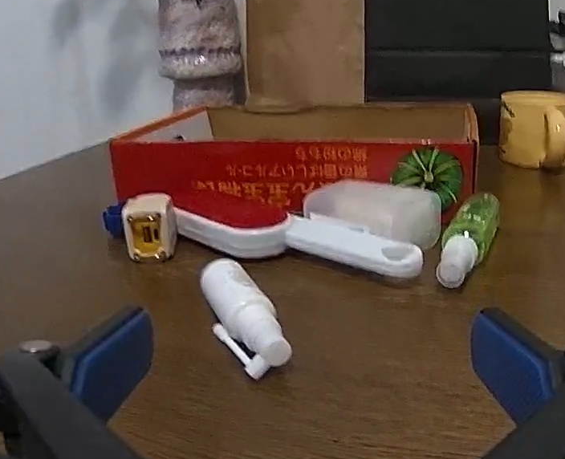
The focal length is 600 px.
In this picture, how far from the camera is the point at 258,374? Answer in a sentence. The point at 258,374 has a depth from the camera of 28.8 cm.
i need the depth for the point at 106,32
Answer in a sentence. The point at 106,32 has a depth from the camera of 106.6 cm.
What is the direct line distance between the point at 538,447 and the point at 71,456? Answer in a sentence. From the point at 538,447 to the point at 71,456 it is 5.6 cm.
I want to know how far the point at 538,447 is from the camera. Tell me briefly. The point at 538,447 sits 6.5 cm from the camera.
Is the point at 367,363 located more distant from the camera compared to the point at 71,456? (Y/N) Y
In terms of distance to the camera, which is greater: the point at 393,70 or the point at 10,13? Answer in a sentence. Between the point at 393,70 and the point at 10,13, the one lying at greater depth is the point at 10,13.
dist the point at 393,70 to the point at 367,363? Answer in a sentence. Measured point to point, the point at 393,70 and the point at 367,363 are 57.9 cm apart.
